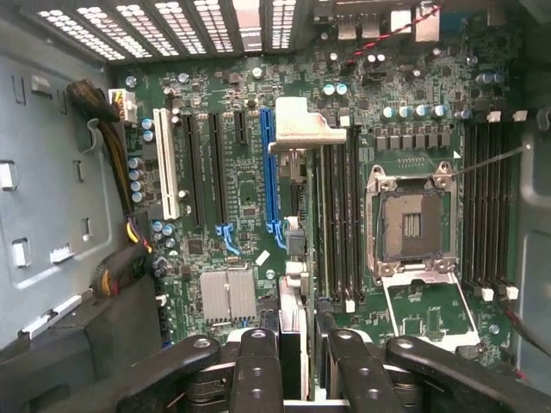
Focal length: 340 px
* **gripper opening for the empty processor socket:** 4.9 centimetres
